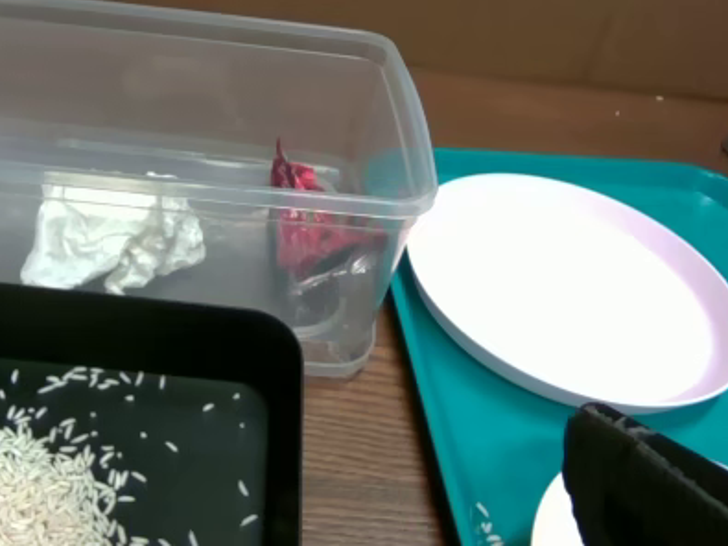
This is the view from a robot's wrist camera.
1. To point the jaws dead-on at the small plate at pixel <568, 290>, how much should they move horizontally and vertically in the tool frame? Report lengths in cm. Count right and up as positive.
(+16.9, -12.3)
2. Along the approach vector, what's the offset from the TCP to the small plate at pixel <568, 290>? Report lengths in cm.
22.7
